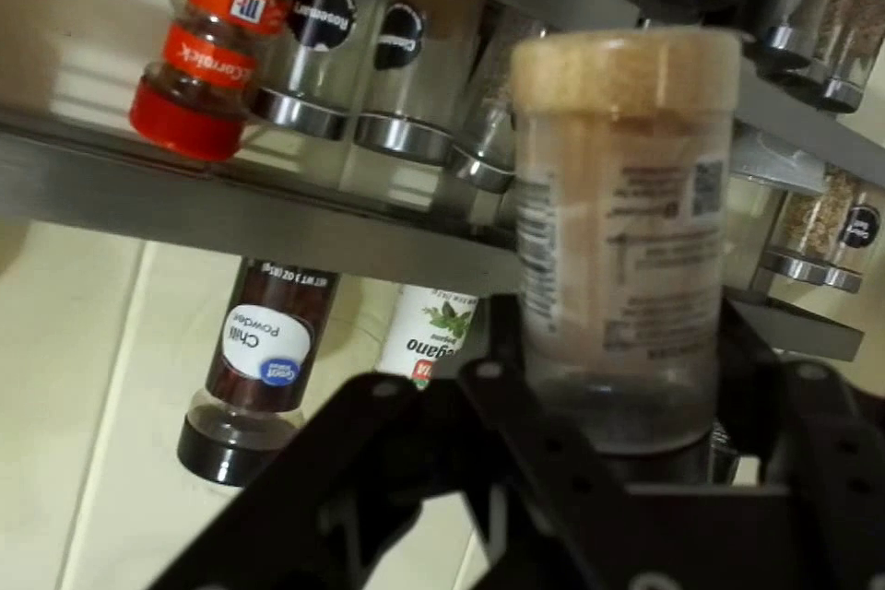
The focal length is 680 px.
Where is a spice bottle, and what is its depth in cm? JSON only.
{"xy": [626, 95], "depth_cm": 11.5}
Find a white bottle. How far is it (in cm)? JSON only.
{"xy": [433, 312], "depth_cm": 35.5}
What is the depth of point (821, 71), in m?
0.461
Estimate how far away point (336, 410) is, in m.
0.111
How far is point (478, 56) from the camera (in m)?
0.330
